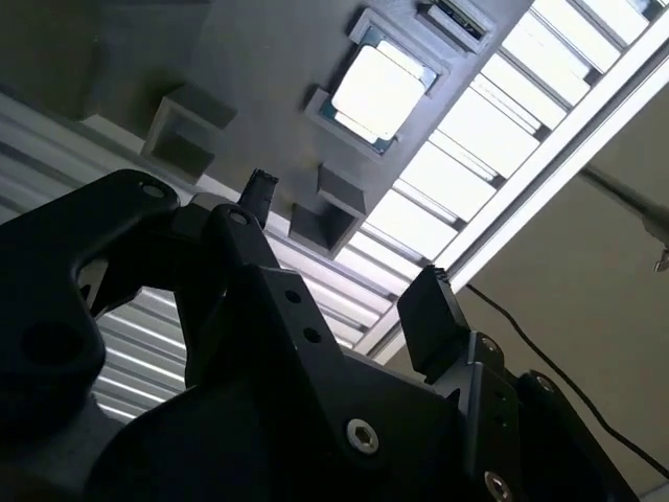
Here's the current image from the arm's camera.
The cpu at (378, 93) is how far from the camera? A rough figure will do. 230 mm
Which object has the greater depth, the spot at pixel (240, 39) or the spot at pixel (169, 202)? the spot at pixel (240, 39)
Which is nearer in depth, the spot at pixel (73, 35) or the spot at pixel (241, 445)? the spot at pixel (241, 445)
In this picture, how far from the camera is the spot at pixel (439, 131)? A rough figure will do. 263 mm
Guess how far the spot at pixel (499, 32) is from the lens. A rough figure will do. 226 mm
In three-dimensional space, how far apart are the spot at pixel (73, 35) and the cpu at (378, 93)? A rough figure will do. 158 mm
